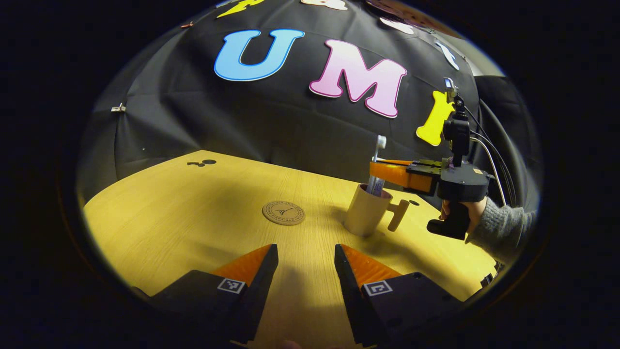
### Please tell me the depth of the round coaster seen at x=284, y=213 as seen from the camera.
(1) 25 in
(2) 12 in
2

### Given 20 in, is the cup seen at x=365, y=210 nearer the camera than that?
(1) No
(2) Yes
2

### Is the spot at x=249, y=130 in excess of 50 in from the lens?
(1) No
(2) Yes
1

